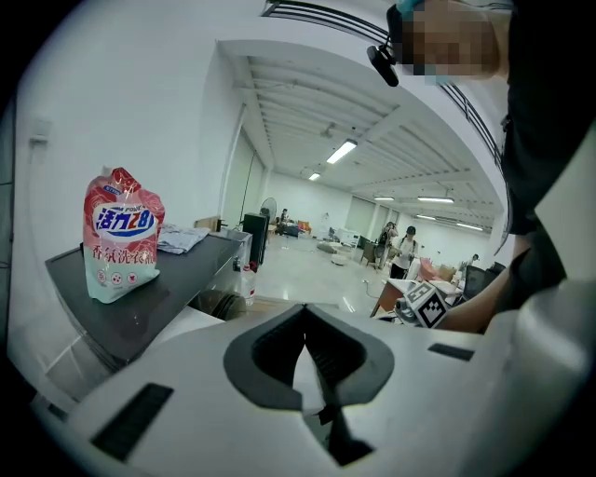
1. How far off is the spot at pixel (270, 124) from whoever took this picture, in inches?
91.6 inches
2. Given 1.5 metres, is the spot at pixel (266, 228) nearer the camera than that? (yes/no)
no
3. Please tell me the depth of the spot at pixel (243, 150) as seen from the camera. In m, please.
2.462 metres
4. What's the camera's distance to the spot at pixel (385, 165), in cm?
279.0 centimetres
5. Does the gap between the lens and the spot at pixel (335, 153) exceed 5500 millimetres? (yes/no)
no
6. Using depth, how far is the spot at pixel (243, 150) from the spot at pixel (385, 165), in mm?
3135 millimetres
